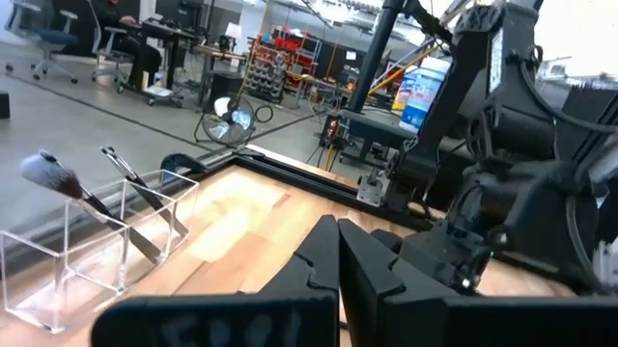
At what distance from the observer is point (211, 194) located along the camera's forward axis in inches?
21.06

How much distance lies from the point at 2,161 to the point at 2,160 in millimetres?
15

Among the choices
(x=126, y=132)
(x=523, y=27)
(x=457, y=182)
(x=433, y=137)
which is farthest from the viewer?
(x=126, y=132)

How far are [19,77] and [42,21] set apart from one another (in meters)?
0.658

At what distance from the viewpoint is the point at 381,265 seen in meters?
0.071

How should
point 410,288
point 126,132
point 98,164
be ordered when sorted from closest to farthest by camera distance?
point 410,288 → point 98,164 → point 126,132

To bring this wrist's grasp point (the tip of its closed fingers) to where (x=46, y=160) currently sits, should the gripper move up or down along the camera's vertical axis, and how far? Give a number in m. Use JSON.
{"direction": "up", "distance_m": 0.032}

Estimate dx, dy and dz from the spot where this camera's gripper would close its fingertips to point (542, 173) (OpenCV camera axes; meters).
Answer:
(0.177, -0.021, 0.142)

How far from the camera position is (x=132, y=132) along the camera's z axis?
2814mm

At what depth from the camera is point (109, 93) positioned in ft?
11.975

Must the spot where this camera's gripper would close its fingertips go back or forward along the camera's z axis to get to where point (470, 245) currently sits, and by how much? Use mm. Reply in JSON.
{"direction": "forward", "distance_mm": 200}

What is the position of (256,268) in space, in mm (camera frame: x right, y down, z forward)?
(-70, 116, 392)

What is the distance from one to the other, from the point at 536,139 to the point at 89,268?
469 mm

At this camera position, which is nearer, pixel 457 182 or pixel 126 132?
pixel 457 182

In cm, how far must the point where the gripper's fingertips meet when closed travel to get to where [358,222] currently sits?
50.1

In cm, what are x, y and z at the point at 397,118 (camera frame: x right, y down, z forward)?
(30.8, -21.1, 112.6)

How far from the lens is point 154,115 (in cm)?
340.2

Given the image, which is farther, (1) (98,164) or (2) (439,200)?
(1) (98,164)

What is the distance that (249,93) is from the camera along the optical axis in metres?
5.042

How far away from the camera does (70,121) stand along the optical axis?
2636 millimetres

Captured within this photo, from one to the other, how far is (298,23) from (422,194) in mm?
4810

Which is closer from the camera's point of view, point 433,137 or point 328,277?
point 328,277

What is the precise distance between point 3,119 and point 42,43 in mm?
1533

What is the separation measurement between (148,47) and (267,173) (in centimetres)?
383.6

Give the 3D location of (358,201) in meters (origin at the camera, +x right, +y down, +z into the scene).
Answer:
(0.097, 0.053, 0.649)

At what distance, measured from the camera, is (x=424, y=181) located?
61.3 cm

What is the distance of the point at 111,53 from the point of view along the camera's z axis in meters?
3.704
